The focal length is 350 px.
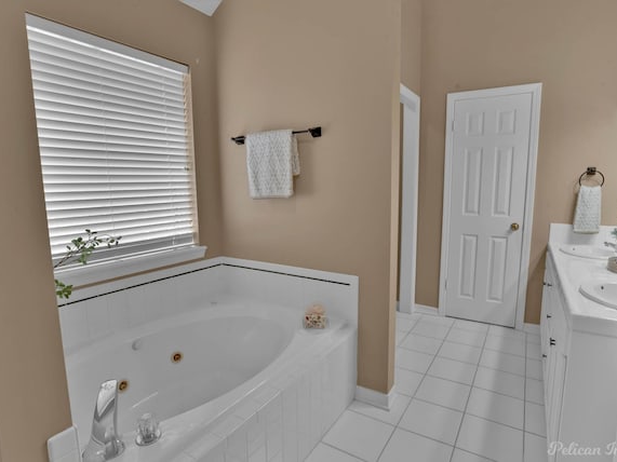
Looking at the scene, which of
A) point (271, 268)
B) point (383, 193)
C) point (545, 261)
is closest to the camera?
point (383, 193)

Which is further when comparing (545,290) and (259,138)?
(545,290)

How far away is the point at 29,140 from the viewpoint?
71 centimetres

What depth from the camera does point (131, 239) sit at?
212 cm

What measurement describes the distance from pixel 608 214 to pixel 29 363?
3.43 meters

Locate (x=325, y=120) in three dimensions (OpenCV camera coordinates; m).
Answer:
(0.10, -0.65, 2.04)

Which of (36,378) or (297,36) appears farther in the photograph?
(297,36)

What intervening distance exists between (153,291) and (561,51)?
344 cm

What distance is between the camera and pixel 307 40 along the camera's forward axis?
2043mm

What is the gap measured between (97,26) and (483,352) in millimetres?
3265

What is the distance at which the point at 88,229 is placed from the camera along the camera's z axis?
1.87m

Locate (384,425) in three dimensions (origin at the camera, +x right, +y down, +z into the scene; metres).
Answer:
(0.42, 1.08, 1.91)

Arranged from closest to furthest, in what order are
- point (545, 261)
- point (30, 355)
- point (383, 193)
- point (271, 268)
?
1. point (30, 355)
2. point (383, 193)
3. point (271, 268)
4. point (545, 261)

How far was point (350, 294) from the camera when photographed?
6.88 feet

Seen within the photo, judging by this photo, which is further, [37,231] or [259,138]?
[259,138]

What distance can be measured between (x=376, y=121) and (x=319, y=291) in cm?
108

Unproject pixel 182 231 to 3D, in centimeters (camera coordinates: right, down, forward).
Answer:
(-85, 0, 240)

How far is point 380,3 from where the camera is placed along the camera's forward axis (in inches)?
69.8

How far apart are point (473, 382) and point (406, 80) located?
2.32 m

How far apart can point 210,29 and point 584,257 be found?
9.68 feet

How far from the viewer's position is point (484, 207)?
304 cm

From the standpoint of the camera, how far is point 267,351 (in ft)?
7.21

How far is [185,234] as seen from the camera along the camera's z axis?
242cm
